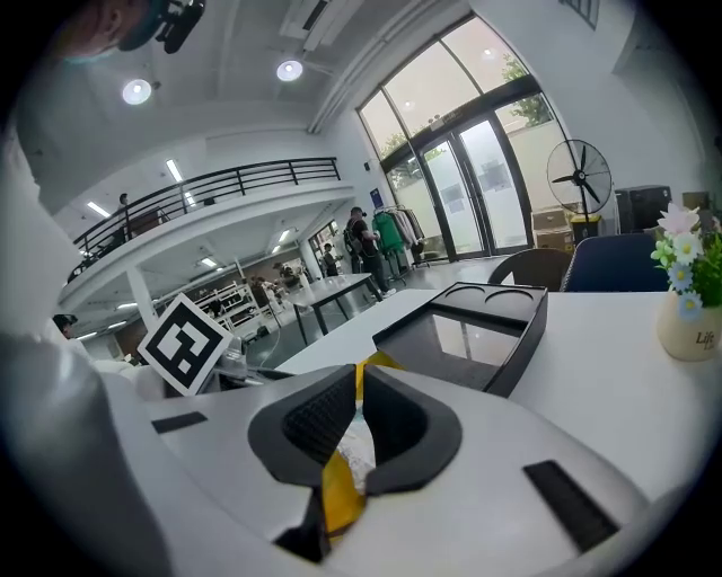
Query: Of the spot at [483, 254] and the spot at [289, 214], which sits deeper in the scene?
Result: spot at [289, 214]
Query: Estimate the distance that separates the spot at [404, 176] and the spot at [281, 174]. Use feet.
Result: 9.4
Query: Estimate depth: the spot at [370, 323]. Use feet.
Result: 1.7
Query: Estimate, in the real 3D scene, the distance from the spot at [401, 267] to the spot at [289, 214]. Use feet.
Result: 10.1
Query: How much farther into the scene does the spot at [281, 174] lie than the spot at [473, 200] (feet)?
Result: 2.8
